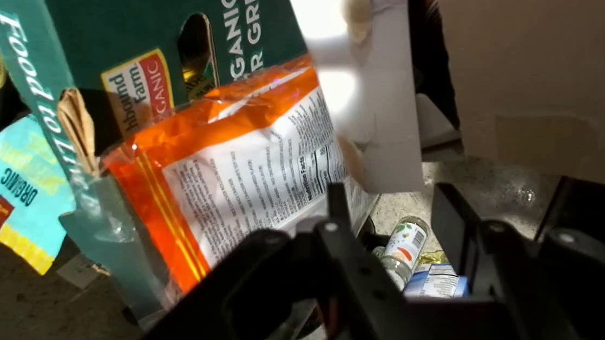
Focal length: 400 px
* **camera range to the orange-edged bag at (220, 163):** 30 centimeters
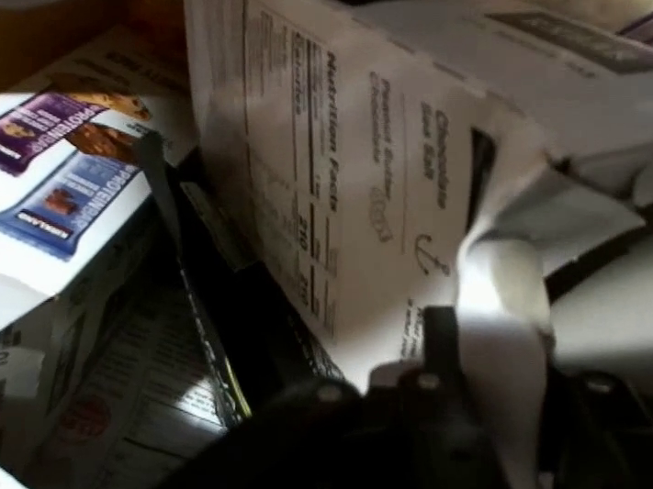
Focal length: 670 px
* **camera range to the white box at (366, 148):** 19 centimeters
